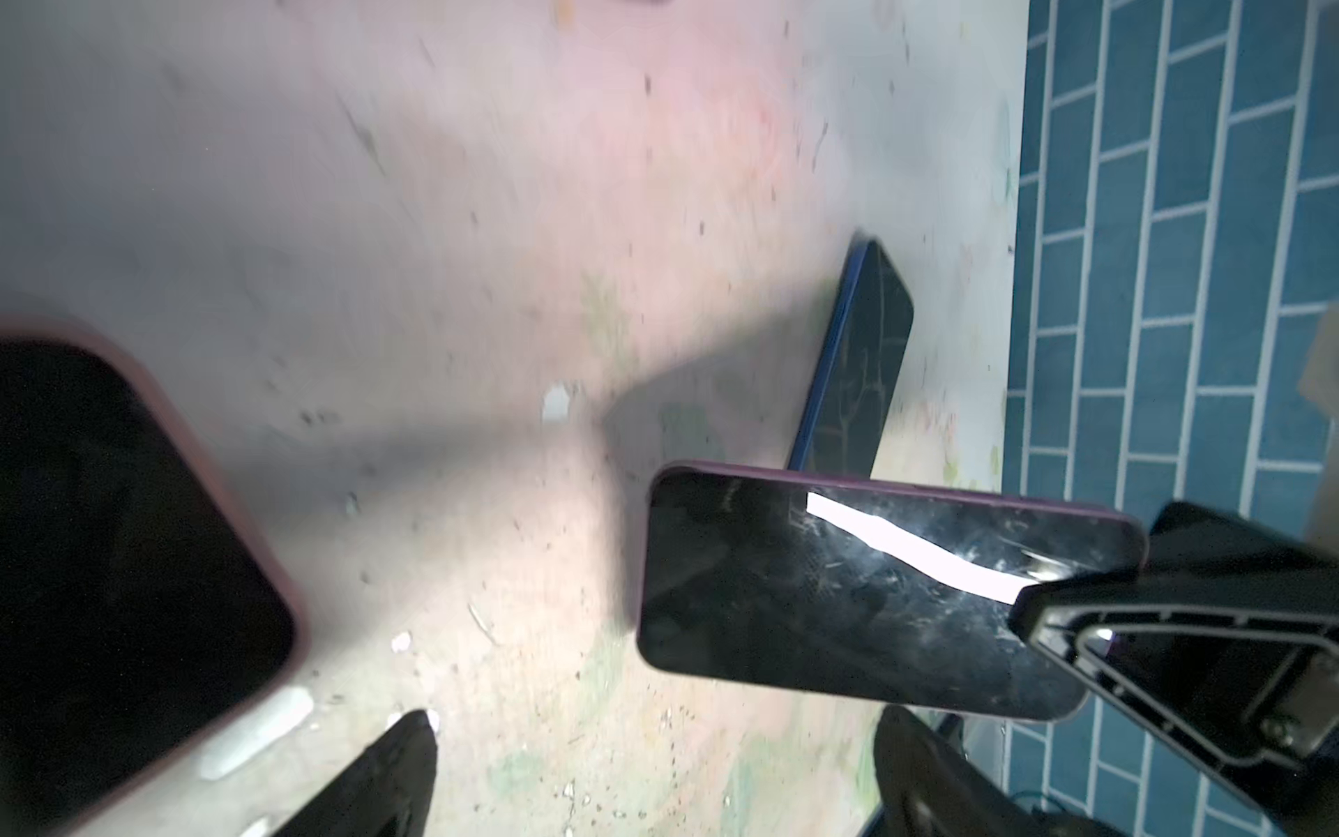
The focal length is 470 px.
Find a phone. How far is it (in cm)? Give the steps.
Location: (816, 585)
Edges: (878, 699), (902, 485)
Size in the image = √((902 - 878)² + (699 - 485)²) = 215 px
Real size ≈ 6.3 cm
Depth = focal length · real size / size in the image = 470 · 6.3 / 215 = 13.8 cm
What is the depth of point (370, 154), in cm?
10.7
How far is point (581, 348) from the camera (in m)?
0.149
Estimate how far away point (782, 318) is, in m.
0.220
